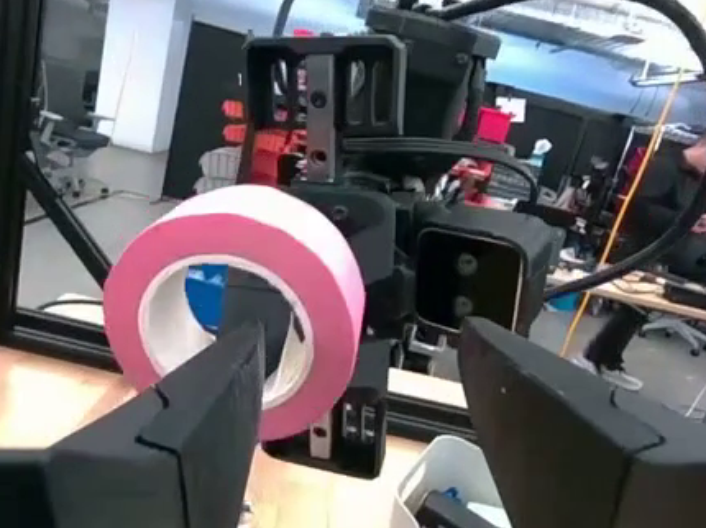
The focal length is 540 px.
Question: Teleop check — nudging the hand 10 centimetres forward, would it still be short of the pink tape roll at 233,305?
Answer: No.

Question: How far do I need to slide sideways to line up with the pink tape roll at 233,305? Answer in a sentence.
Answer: To be in line with the pink tape roll at 233,305, the fingertips should slide 33 millimetres to the left.

